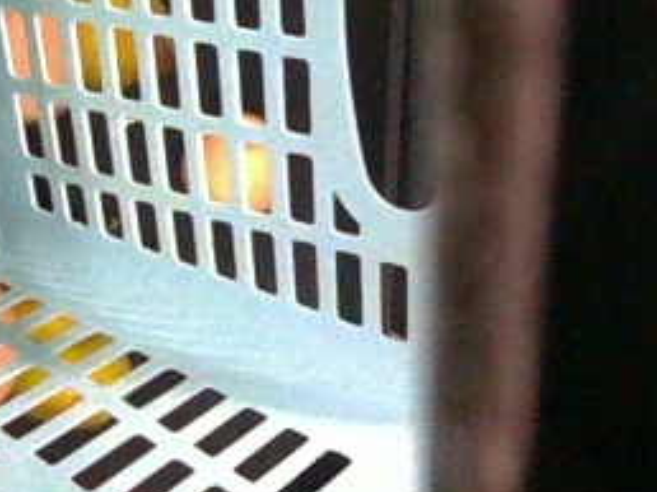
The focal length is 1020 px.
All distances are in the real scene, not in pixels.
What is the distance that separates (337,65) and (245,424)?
0.094m

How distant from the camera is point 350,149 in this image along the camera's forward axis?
0.257 metres

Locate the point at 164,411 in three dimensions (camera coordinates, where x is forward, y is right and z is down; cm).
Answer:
(27.3, -4.2, 4.3)

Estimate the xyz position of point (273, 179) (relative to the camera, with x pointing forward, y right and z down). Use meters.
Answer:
(0.275, -0.014, -0.018)

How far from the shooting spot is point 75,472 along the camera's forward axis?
0.846 feet

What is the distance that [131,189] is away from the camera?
30.3 cm

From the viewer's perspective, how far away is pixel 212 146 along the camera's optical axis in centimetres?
28.0

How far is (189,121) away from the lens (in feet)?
0.921

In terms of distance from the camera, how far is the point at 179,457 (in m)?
0.260

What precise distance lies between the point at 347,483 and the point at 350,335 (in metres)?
0.044

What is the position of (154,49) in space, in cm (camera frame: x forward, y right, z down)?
(28.1, -4.6, -5.3)

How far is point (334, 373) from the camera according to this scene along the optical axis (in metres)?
0.271

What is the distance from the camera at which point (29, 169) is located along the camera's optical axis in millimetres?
320

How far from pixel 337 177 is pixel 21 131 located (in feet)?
0.360

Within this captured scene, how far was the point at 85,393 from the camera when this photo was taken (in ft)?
0.927
